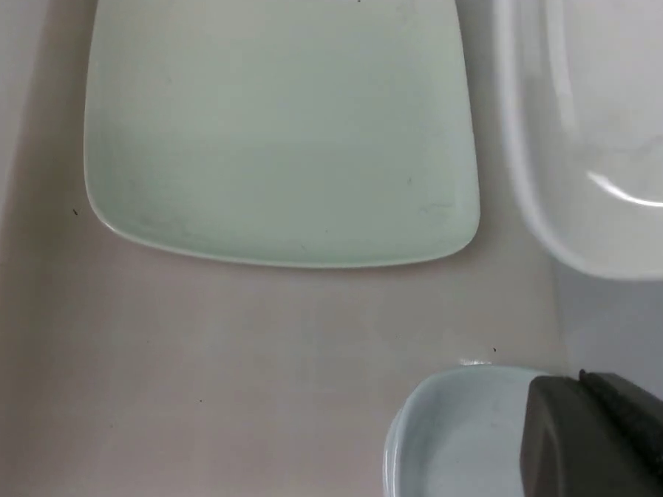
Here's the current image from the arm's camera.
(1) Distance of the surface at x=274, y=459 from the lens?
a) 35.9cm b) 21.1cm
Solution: a
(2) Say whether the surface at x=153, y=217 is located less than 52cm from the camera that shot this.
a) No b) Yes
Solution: b
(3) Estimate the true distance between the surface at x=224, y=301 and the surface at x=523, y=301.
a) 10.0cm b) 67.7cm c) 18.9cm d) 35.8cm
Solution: c
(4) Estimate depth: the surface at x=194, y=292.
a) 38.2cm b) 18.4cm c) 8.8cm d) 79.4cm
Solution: a
